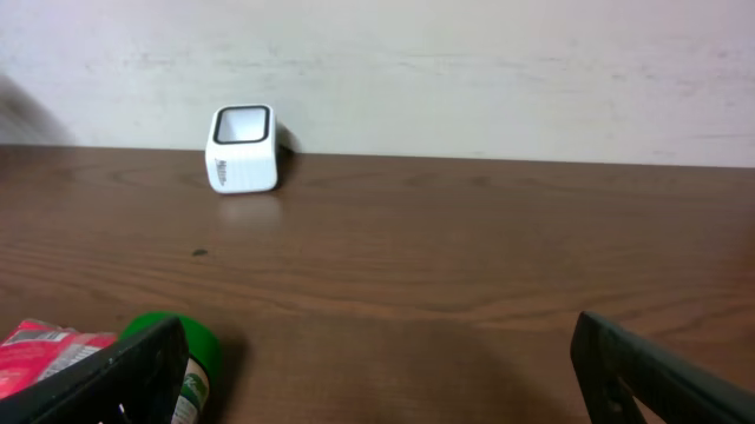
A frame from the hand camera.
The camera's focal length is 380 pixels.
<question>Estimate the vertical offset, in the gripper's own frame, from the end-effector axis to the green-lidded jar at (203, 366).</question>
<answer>Offset is 5 in down.</answer>
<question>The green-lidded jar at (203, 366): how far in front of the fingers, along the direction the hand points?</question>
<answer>Around 4 in to go.</answer>
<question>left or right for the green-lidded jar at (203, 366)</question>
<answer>left</answer>
